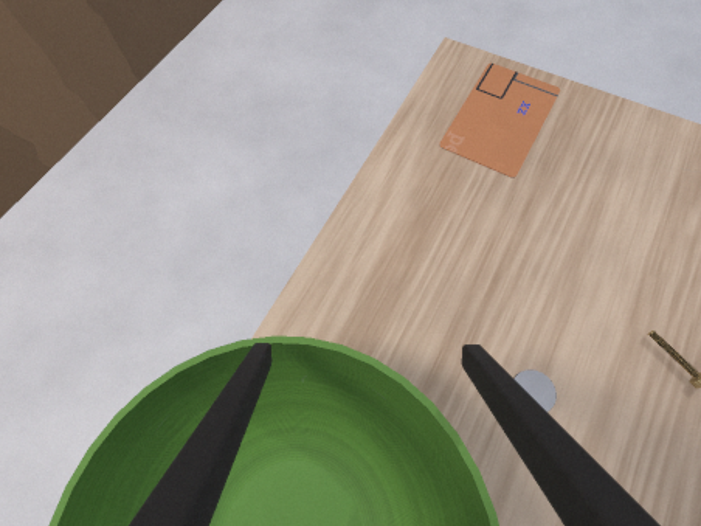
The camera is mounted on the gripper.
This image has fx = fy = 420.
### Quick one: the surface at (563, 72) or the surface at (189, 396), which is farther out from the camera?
the surface at (563, 72)

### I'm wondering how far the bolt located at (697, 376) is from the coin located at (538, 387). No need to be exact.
roughly 3 inches

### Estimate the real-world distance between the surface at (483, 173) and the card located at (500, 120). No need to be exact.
roughly 2 inches

